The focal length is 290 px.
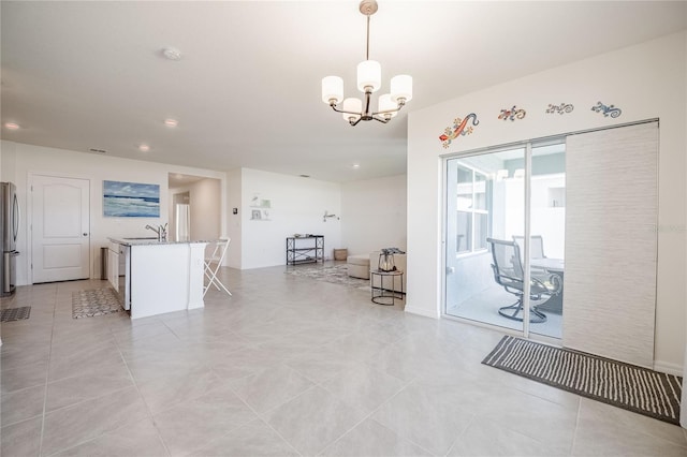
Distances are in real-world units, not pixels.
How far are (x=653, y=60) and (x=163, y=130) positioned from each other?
5.77 meters

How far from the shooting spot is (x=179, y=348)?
2.69 metres

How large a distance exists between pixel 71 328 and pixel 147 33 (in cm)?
309

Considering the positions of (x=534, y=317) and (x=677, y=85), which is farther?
(x=534, y=317)

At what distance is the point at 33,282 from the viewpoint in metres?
5.43

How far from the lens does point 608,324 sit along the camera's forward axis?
2531 millimetres

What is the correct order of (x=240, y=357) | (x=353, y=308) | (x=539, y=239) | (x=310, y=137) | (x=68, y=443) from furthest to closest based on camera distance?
(x=310, y=137) → (x=353, y=308) → (x=539, y=239) → (x=240, y=357) → (x=68, y=443)

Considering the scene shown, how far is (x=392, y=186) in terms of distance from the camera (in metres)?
8.69

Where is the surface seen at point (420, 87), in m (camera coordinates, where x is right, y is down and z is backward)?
(0.84, -1.54, -3.15)

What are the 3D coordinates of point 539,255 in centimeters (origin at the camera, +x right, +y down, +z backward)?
(206, 29, -305)

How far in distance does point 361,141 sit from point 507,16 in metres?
3.19

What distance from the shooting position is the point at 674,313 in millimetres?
2273

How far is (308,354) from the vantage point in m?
2.58

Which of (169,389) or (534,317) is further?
(534,317)

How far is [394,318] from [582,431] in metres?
2.08

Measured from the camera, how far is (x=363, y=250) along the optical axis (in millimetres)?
9430

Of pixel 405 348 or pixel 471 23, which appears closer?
pixel 471 23

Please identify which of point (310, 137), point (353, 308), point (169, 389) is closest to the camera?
point (169, 389)

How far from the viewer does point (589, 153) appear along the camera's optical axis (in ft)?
8.59

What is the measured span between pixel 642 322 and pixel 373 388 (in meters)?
2.31

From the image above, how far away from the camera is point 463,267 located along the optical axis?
380 cm

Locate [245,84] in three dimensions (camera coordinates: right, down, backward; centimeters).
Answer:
(-105, -155, -310)

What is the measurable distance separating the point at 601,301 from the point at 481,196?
1649mm
